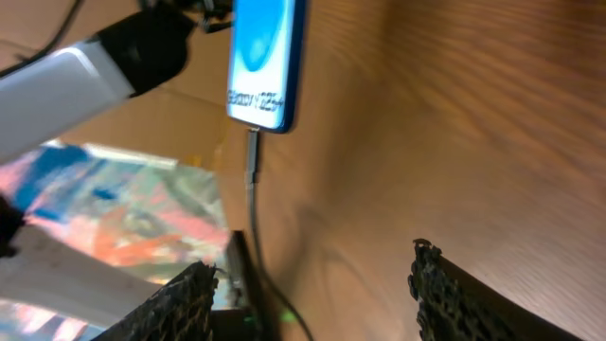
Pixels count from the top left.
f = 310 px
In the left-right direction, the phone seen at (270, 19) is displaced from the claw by 14 millimeters to the left.
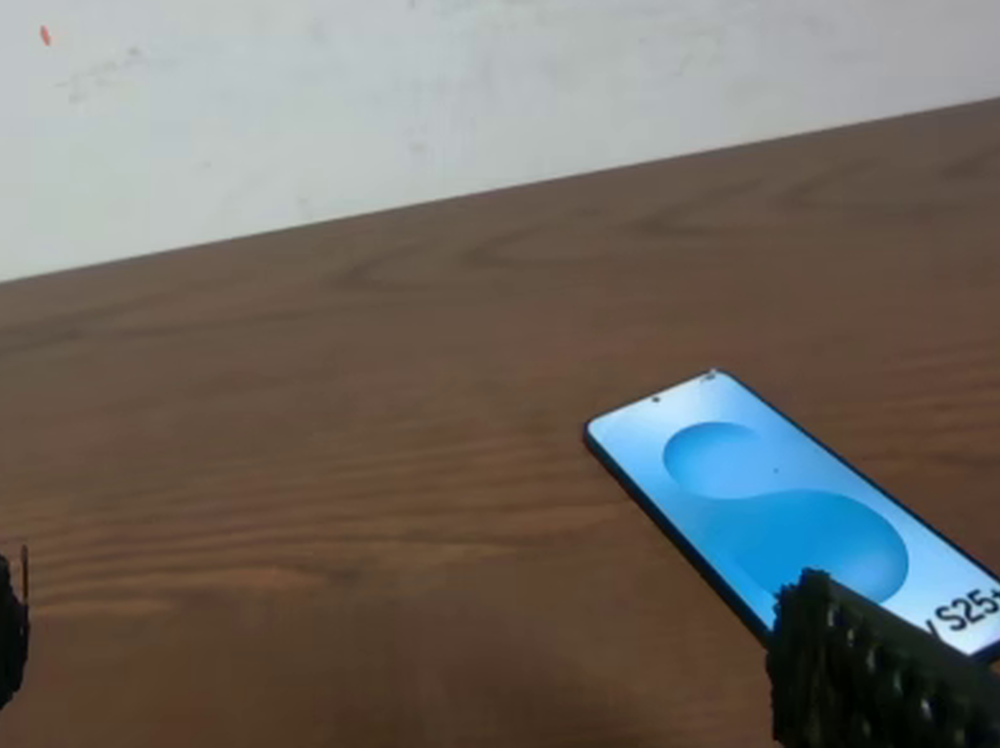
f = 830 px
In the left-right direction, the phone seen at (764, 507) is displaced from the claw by 133 millimeters to the right.
